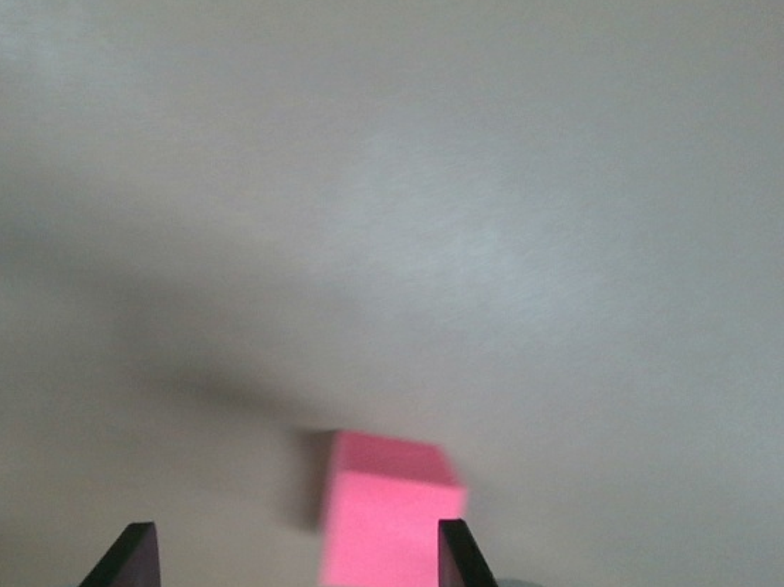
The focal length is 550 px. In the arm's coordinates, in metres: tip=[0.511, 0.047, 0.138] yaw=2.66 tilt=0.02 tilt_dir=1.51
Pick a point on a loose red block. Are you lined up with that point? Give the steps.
Loose red block: pixel (388, 516)
Where the gripper would land: (310, 407)
Error right in the picture ≈ 0.037 m
Error up in the picture ≈ -0.036 m
Picture right, in the arm's axes = (cos(yaw), sin(yaw)) = (cos(2.66), sin(2.66)) = (-0.886, 0.463)
Picture up, in the arm's axes = (-sin(yaw), cos(yaw)) = (-0.463, -0.886)
Move = error right × picture right + error up × picture up = 0.037 × (-0.886, 0.463) + (-0.036) × (-0.463, -0.886) = (-0.016, 0.049) m
Target = tip + move = (0.511, 0.047) + (-0.016, 0.049) = (0.495, 0.096) m
Length of the move = √((-0.016)² + 0.049²) = 0.052 m
Lined up (within 0.02 m)? 0.052 ≥ 0.02, so no
